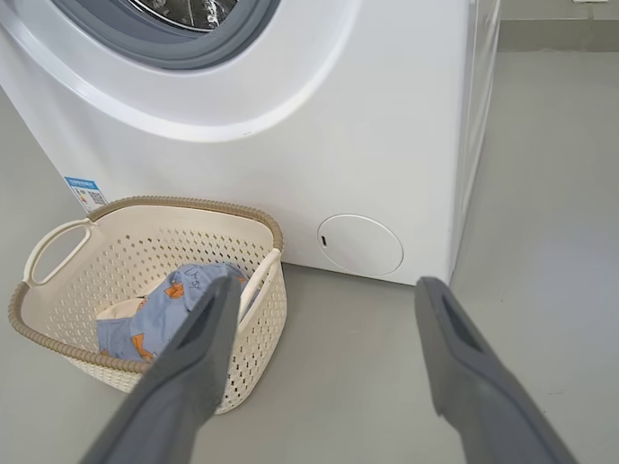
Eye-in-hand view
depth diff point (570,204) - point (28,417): 4 in
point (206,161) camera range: 20 in
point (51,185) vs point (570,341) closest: point (570,341)
